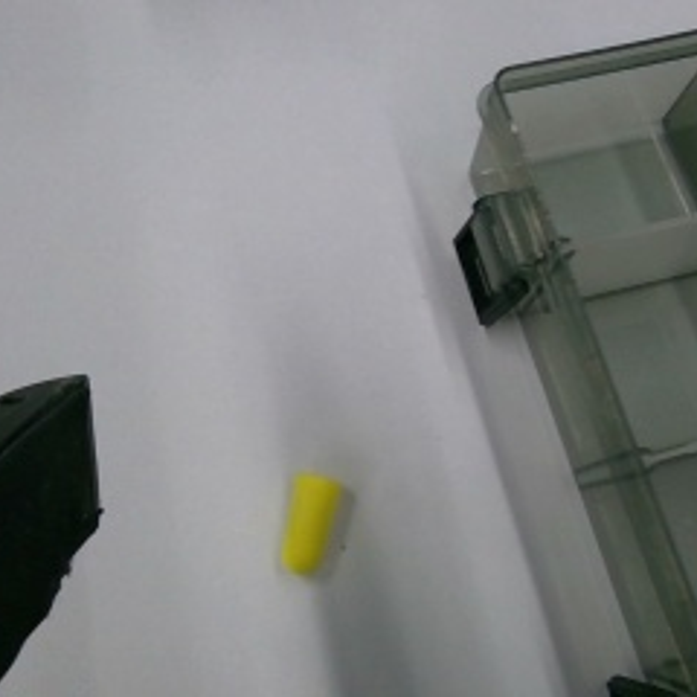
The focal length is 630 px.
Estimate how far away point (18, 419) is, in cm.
7.4
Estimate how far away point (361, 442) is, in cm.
17.1
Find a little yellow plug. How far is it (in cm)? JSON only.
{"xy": [315, 489], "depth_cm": 15.6}
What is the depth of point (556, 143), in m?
0.187
